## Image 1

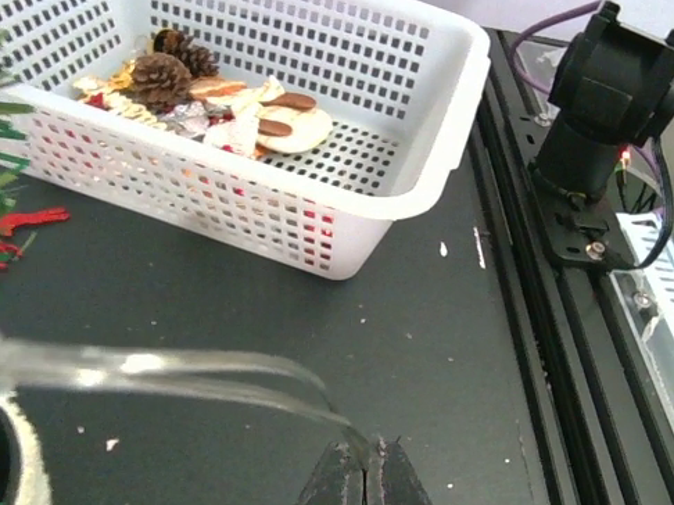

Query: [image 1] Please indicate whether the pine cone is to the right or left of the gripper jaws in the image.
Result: left
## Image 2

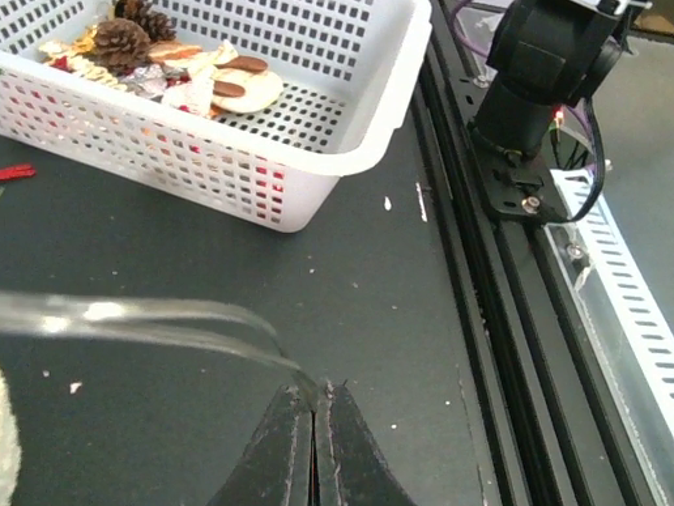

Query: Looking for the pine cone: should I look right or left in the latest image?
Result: left
